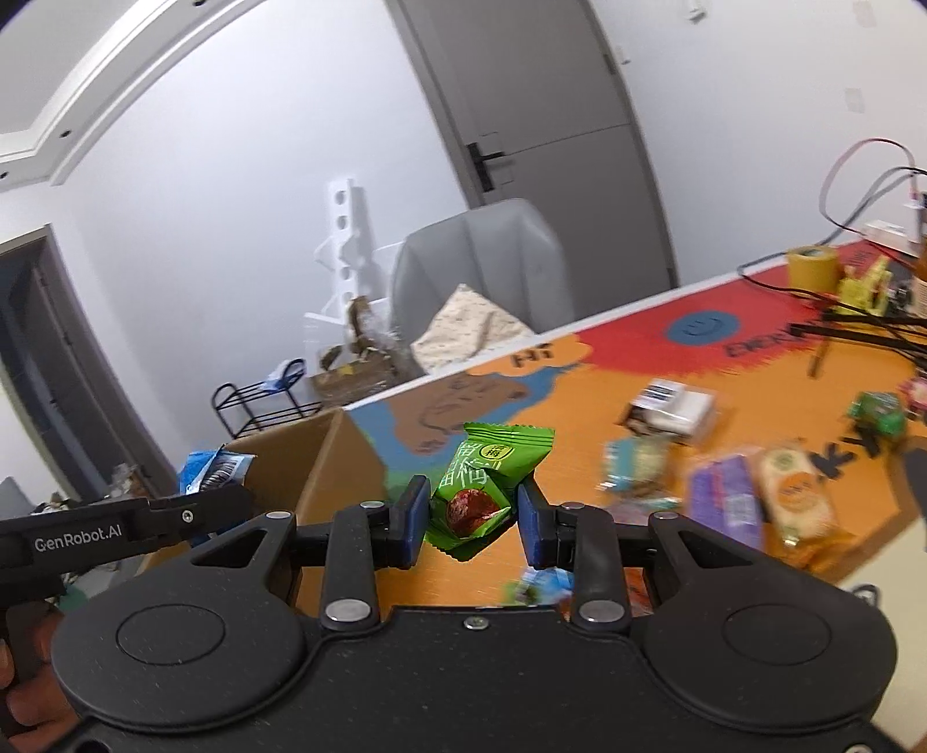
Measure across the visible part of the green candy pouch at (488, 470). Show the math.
Physical size ≈ 4.8 cm
Opposite edges: (446, 554), (511, 425)
Size in pixels = √((511 - 446)² + (554 - 425)²) = 144 px
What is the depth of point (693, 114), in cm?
114.4
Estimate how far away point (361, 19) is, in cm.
142.3
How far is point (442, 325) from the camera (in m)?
1.108
